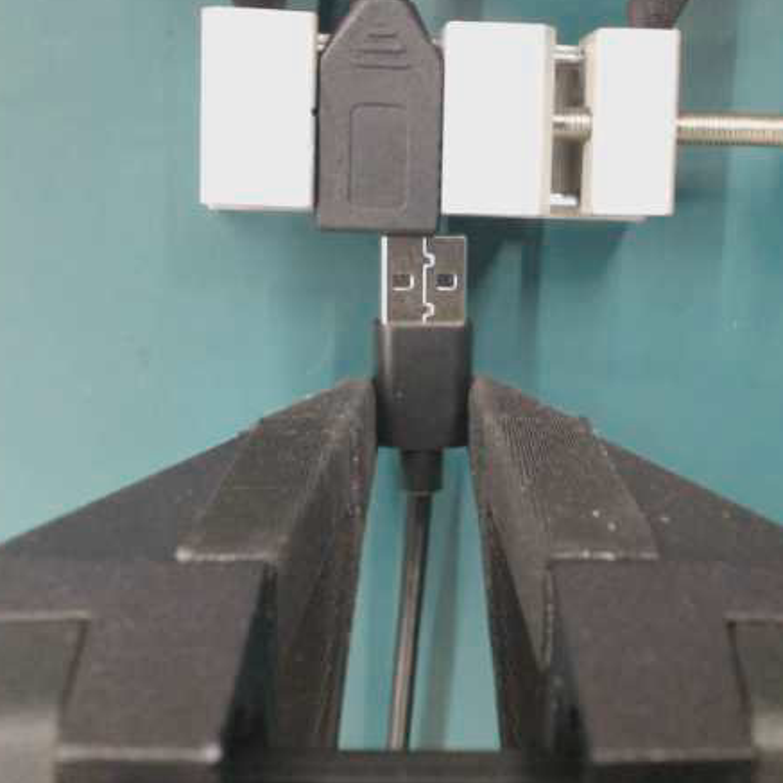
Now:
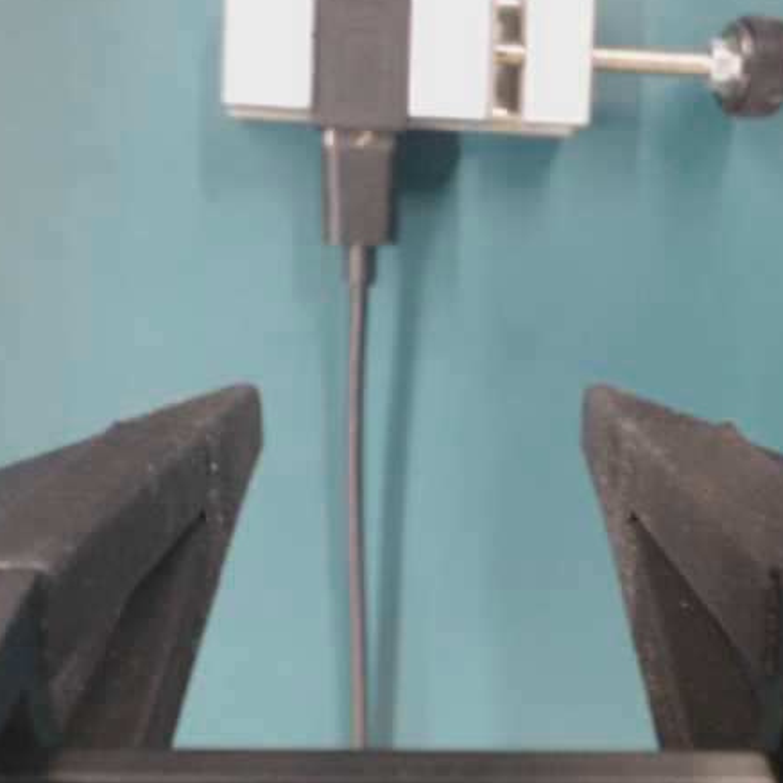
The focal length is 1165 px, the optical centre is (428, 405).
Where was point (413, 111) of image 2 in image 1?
[446, 208]
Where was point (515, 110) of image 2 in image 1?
[576, 195]
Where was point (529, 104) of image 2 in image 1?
[596, 190]
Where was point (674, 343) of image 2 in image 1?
[767, 468]
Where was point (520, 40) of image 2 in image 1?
[583, 106]
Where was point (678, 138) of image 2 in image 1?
[776, 214]
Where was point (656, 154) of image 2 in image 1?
[749, 235]
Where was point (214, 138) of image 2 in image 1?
[191, 227]
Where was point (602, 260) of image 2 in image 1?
[680, 369]
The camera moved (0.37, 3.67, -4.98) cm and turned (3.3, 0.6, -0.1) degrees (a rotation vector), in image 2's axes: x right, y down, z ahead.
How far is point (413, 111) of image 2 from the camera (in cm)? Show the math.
Match in image 1: (446, 208)
Lens distortion: small
Without the rotation = (446, 208) rotated by (-3.3, -0.6, 0.1) degrees = (434, 276)
Shift in y = 276 - 111 = 165 px
Pixels from centre = 276 - 405 = -129 px
Depth = (focal length * move down - pixels from centre * move ahead) / shift = (1165 * 3.67 - (-129) * (-4.98)) / 165 = (4275.55 - 642.42) / 165 = 3633.13 / 165 = 22.0 cm
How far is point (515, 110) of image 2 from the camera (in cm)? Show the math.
Match in image 1: (576, 195)
Lens distortion: small
Without the rotation = (576, 195) rotated by (-3.3, -0.6, 0.1) degrees = (563, 264)
Shift in y = 264 - 110 = 154 px
Pixels from centre = 264 - 405 = -141 px
Depth = (focal length * move down - pixels from centre * move ahead) / shift = (1165 * 3.67 - (-141) * (-4.98)) / 154 = (4275.55 - 702.18) / 154 = 3573.37 / 154 = 23.2 cm
